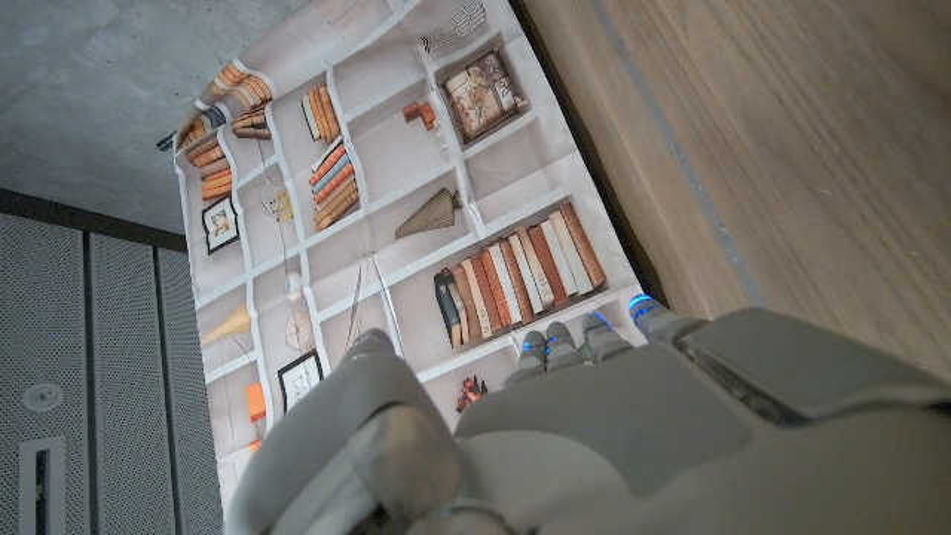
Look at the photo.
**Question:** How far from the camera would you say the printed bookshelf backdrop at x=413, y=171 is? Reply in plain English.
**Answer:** The printed bookshelf backdrop at x=413, y=171 is at a depth of 24.7 inches.

